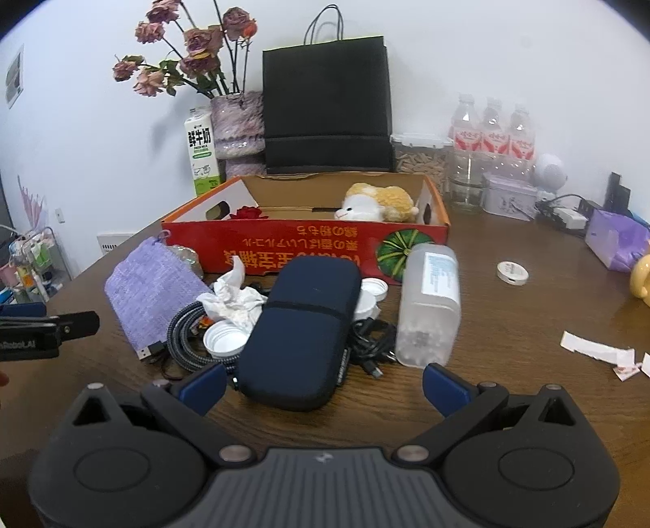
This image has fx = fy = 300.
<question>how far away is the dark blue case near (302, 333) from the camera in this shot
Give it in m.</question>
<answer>0.211 meters.</answer>
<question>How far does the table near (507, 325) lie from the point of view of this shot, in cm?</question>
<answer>24.8 centimeters.</answer>
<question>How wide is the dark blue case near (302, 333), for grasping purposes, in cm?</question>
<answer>7.1 centimeters.</answer>
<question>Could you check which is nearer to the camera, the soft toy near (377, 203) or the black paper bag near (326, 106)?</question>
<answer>The soft toy.</answer>
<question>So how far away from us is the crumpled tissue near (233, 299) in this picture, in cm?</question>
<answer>24.1 centimeters.</answer>
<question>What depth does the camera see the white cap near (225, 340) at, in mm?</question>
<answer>237 millimeters.</answer>
